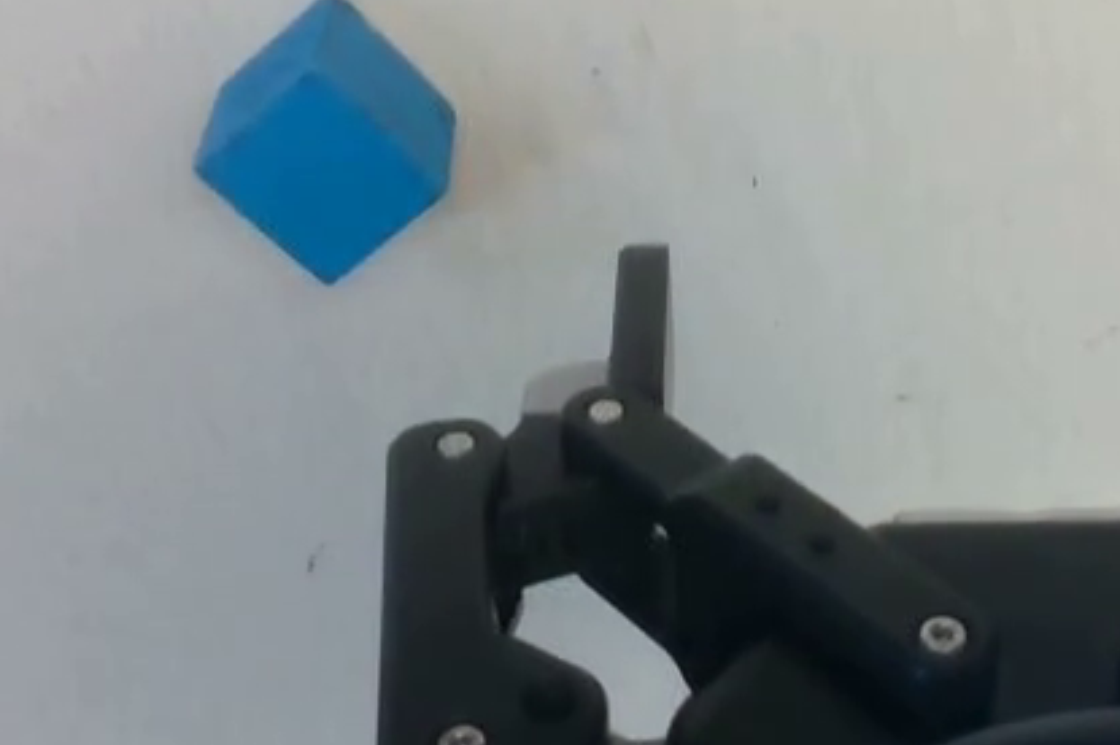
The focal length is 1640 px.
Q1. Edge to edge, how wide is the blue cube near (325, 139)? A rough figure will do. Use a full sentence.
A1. To fit around the blue cube near (325, 139), the fingers should spread 0.07 m.

